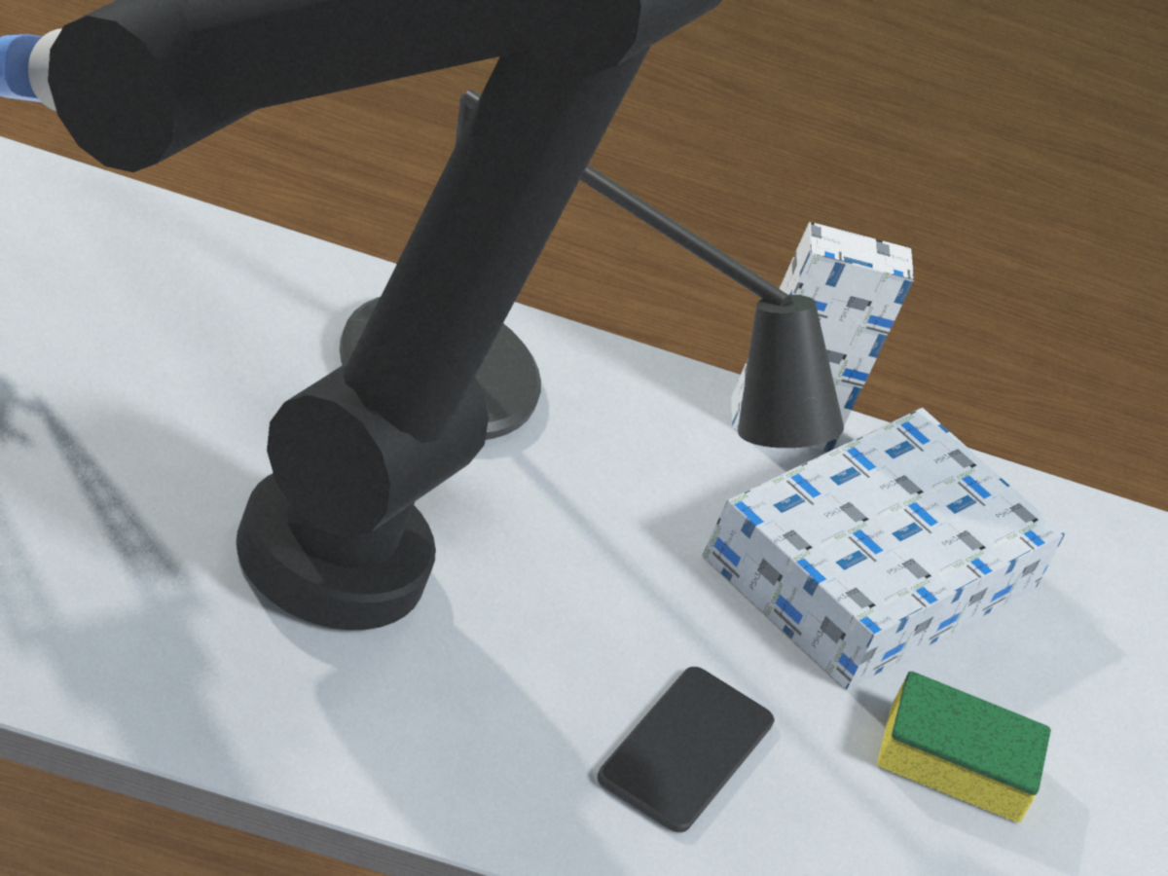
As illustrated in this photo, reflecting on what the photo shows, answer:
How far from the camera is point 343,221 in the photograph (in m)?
4.292

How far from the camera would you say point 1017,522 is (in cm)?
288.1

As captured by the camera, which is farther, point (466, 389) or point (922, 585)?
point (922, 585)

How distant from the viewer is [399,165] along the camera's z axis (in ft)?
14.433

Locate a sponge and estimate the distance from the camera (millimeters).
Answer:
(965, 747), 2713 millimeters

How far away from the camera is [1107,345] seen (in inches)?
179.85

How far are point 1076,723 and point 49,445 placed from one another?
762 millimetres

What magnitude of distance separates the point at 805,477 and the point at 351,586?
38.3 centimetres

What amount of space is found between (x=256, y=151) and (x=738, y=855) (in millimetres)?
1880

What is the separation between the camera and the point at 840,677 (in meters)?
2.773

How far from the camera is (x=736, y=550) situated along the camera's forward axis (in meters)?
2.806

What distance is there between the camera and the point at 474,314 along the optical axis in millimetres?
2500

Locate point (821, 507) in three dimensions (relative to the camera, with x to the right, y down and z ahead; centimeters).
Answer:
(17.2, 5.0, 282.3)

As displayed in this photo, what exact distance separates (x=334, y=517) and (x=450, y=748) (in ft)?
0.567

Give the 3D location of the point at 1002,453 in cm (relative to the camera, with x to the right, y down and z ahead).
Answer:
(46.5, 1.7, 435.2)

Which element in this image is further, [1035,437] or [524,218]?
[1035,437]

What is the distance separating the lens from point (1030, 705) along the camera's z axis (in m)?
2.823

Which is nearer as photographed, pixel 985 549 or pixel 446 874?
pixel 446 874
